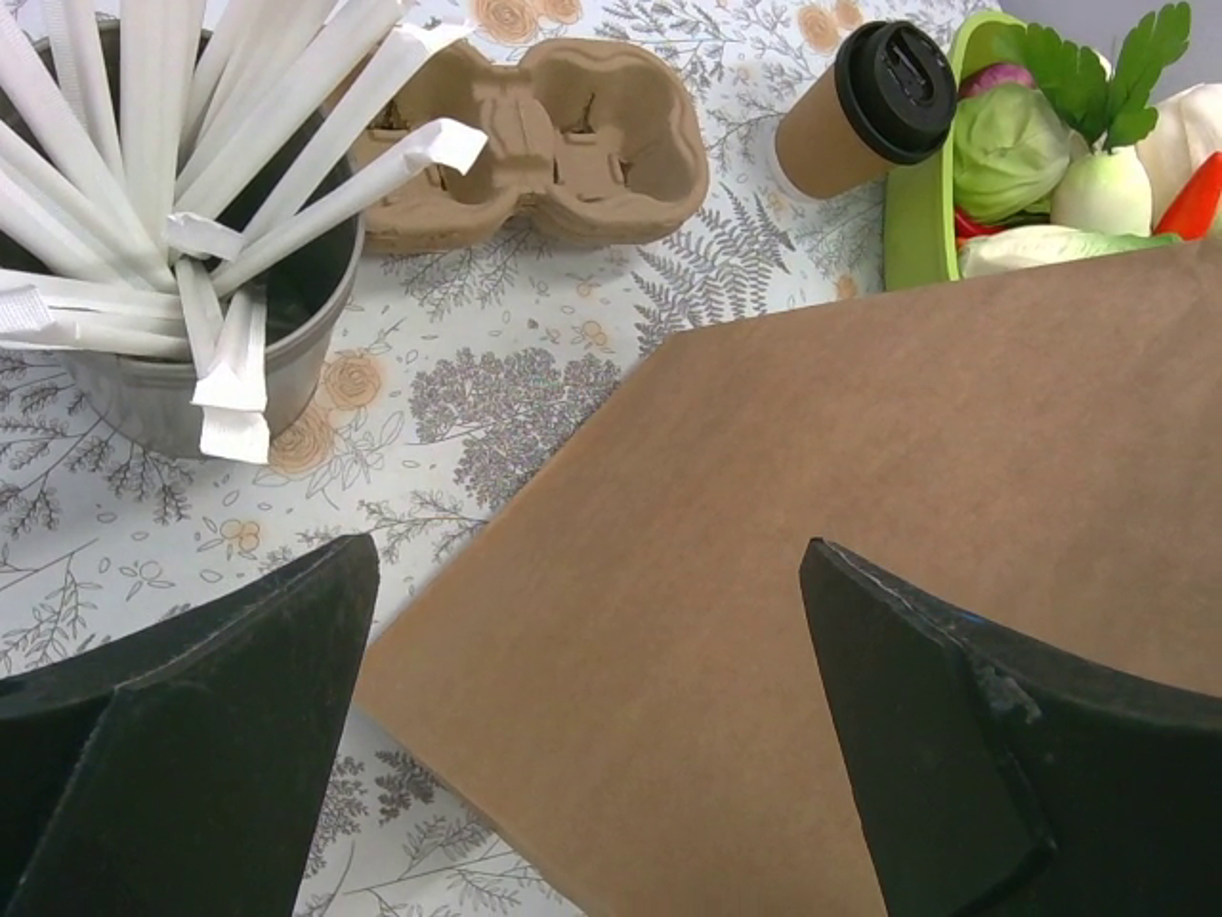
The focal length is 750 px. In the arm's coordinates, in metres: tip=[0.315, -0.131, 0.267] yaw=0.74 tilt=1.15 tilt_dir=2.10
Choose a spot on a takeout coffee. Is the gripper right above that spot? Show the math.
Takeout coffee: at (875, 113)
Where the gripper would land: (372, 602)
Gap right in the image ≈ 0.247 m
Gap up in the image ≈ 0.285 m
Image right, in the arm's axes = (cos(yaw), sin(yaw)) = (cos(0.74), sin(0.74)) = (0.738, 0.674)
Image up, in the arm's axes = (-sin(yaw), cos(yaw)) = (-0.674, 0.738)
Move = gap right × image right + gap up × image up = 0.247 × (0.738, 0.674) + 0.285 × (-0.674, 0.738) = (-0.010, 0.377) m
New position = tip + move = (0.315, -0.131) + (-0.010, 0.377) = (0.305, 0.246) m
Length of the move = √((-0.010)² + 0.377²) = 0.377 m
Lined up (within 0.02 m)? 0.377 ≥ 0.02, so no
